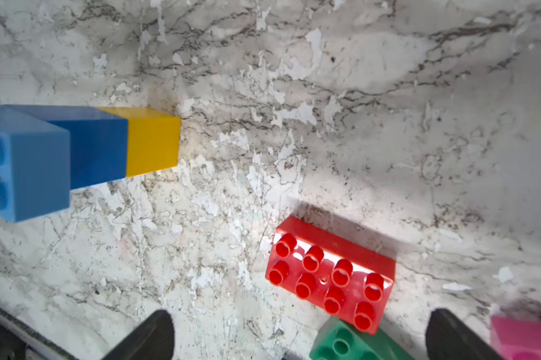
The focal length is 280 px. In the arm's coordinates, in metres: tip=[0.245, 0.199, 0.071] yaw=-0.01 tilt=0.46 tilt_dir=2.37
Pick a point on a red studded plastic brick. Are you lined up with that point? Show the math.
Red studded plastic brick: pixel (339, 275)
Spot straight below the gripper: (328, 260)
Offset right in the image ≈ 0.006 m
Offset up in the image ≈ -0.006 m
Image right, in the arm's axes = (cos(yaw), sin(yaw)) = (cos(-0.01), sin(-0.01)) = (1.000, -0.010)
Image up, in the arm's axes = (-sin(yaw), cos(yaw)) = (0.010, 1.000)
Move = offset right × image right + offset up × image up = 0.006 × (1.000, -0.010) + (-0.006) × (0.010, 1.000) = (0.006, -0.006) m
Target = tip + move = (0.245, 0.199) + (0.006, -0.006) = (0.251, 0.193) m
Distance to move = √(0.006² + (-0.006)²) = 0.008 m
Lined up (within 0.02 m)? 0.008 < 0.02, so yes
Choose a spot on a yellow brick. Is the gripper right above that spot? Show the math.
Yellow brick: pixel (154, 128)
Spot straight below the gripper: (328, 260)
Offset right in the image ≈ -0.109 m
Offset up in the image ≈ 0.062 m
Image right, in the arm's axes = (cos(yaw), sin(yaw)) = (cos(-0.01), sin(-0.01)) = (1.000, -0.010)
Image up, in the arm's axes = (-sin(yaw), cos(yaw)) = (0.010, 1.000)
Move = offset right × image right + offset up × image up = -0.109 × (1.000, -0.010) + 0.062 × (0.010, 1.000) = (-0.108, 0.063) m
Target = tip + move = (0.245, 0.199) + (-0.108, 0.063) = (0.137, 0.262) m
Distance to move = √((-0.108)² + 0.063²) = 0.125 m
Lined up (within 0.02 m)? 0.125 ≥ 0.02, so no
